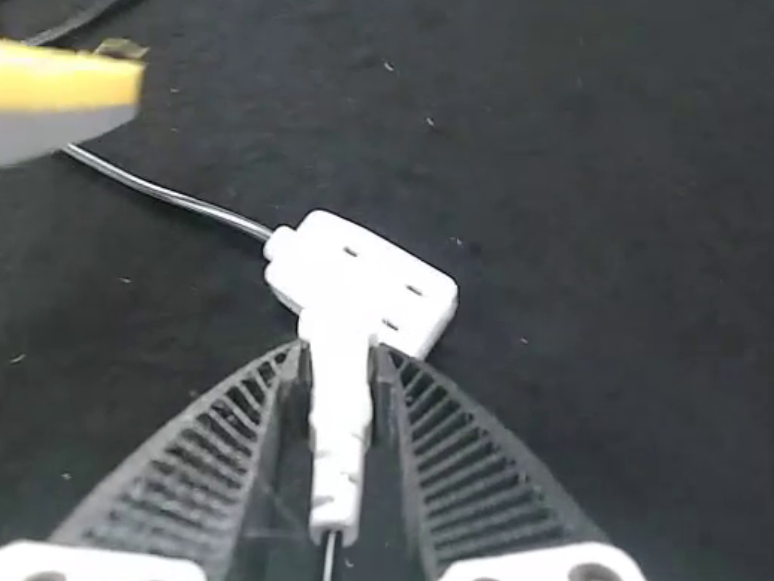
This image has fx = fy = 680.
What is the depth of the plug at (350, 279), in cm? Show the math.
True span ≈ 5.6 cm
Opposite edges: (268, 243), (449, 322)
Span in pixels = √((449 - 268)² + (322 - 243)²) = 197 px
Distance = focal length · true span / span in pixels = 680 · 5.6 / 197 = 19.3 cm
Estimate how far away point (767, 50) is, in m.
0.23
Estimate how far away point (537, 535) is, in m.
0.08
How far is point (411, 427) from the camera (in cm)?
10.5
